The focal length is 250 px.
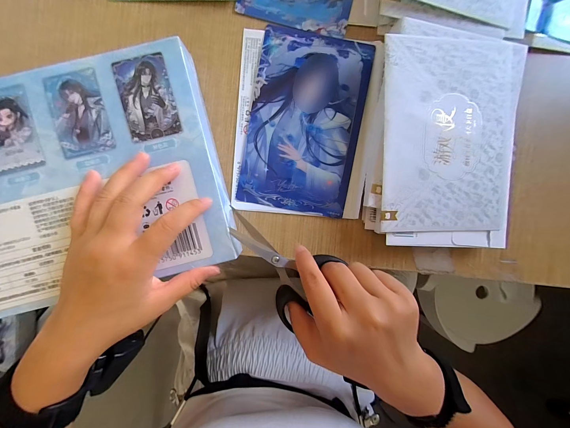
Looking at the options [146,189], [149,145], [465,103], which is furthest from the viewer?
[465,103]

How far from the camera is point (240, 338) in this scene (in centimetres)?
36.7

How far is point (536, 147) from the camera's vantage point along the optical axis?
2.309 ft

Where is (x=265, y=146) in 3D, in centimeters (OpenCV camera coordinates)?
(-1.9, -6.7, 24.6)

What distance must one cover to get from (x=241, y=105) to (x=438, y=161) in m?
0.20

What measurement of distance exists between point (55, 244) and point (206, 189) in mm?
135

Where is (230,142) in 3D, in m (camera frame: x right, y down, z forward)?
(-0.055, -0.071, 0.248)

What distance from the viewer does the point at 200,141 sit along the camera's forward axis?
208 mm

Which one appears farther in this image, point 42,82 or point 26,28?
point 26,28

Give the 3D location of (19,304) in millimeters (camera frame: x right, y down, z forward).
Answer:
(-224, 76, 210)

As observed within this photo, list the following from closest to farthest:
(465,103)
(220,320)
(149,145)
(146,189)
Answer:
(146,189) → (149,145) → (465,103) → (220,320)

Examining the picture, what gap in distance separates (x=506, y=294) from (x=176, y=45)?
0.80 meters

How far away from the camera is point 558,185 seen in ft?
1.95

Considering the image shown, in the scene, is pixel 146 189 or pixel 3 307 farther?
pixel 3 307

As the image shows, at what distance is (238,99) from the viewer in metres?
0.25

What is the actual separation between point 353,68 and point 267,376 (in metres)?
0.38

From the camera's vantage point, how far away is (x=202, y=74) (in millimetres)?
244

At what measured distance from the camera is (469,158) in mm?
234

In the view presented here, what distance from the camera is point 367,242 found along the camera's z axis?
25.7cm

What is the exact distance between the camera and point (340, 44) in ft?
0.81

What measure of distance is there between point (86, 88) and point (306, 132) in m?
0.19

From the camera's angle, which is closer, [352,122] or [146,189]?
[146,189]

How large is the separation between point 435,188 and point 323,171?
0.10m
